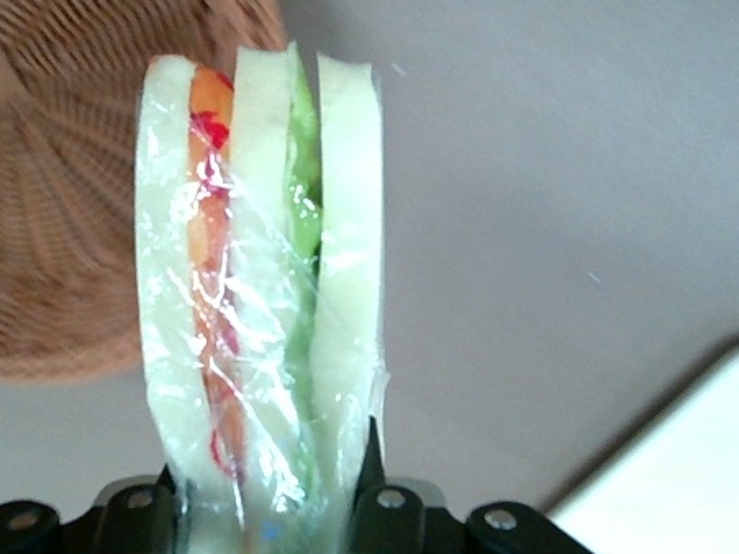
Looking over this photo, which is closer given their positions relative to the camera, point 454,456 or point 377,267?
point 377,267

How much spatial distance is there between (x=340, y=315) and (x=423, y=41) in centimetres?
21.8

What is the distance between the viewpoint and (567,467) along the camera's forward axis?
1.309 ft

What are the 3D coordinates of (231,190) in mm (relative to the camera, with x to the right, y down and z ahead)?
(-24, -15, 111)

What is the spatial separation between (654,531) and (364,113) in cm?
39.7

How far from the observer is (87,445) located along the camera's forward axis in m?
0.40

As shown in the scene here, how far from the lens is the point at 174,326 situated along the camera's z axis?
112 millimetres

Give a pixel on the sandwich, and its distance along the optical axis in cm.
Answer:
(262,284), 11.1 cm

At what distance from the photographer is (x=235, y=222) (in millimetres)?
110

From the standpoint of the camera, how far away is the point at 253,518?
0.12 m

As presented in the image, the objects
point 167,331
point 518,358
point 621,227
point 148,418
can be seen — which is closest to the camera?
point 167,331

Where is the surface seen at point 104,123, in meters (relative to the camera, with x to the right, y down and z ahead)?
(-0.128, -0.074, 0.296)

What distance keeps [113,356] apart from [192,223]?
0.22m

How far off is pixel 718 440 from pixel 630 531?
81 millimetres

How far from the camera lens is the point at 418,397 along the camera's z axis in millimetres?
380

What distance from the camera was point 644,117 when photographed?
1.008ft

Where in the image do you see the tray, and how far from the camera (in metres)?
(721,497), 0.403 metres

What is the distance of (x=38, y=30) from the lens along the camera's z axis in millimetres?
279

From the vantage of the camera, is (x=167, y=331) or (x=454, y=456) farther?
(x=454, y=456)
